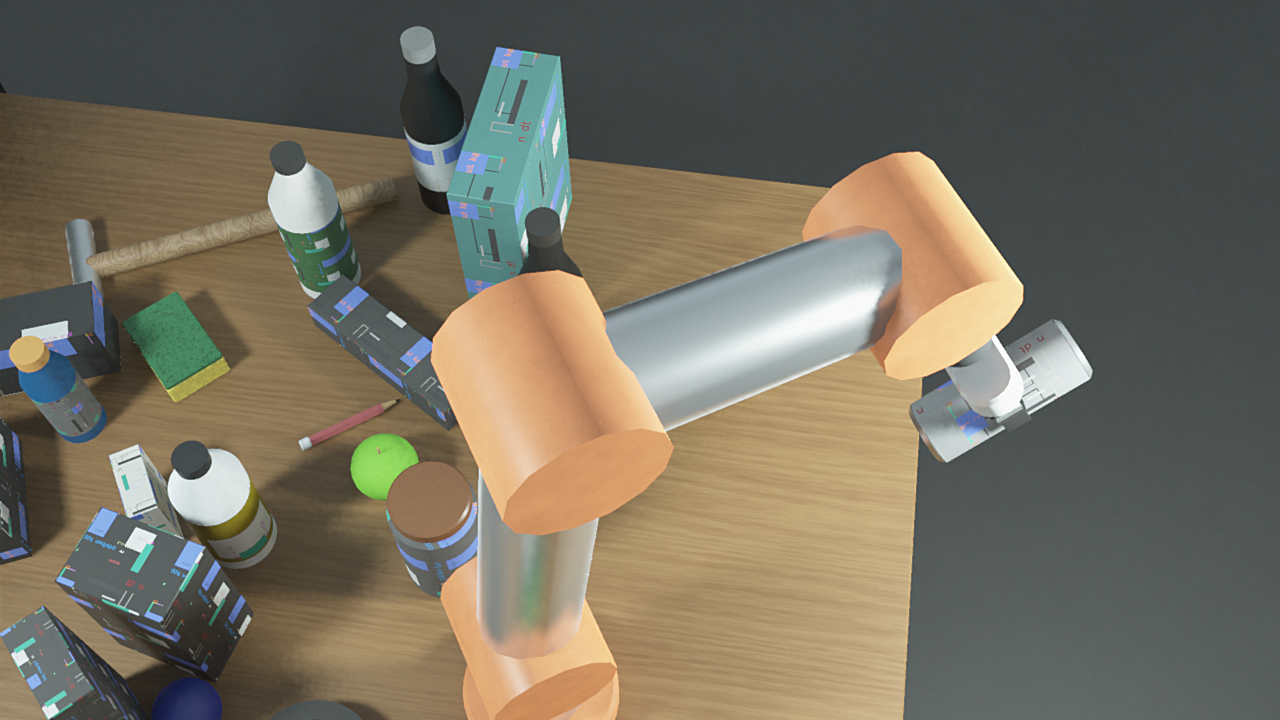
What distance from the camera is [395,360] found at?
4.327ft

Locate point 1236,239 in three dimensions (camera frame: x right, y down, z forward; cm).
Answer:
(95.7, -19.3, 222.3)

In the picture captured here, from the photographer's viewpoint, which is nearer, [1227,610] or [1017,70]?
[1227,610]

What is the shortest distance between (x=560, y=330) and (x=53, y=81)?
2.00 meters

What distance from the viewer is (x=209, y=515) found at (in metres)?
1.16

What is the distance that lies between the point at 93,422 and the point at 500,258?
420 mm

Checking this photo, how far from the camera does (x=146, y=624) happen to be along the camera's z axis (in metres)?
1.09

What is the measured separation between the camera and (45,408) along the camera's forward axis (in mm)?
1260

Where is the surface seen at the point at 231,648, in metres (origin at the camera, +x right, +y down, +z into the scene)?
(-0.357, 0.252, 1.211)

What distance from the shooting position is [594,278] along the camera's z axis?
141.0 cm

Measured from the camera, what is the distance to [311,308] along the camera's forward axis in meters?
1.35

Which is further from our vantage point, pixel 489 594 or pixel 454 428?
pixel 454 428

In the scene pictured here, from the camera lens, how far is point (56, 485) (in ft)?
4.26

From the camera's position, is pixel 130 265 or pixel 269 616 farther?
pixel 130 265

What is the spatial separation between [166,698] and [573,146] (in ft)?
4.52

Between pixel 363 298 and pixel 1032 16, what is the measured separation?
1575 mm

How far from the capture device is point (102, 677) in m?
1.09
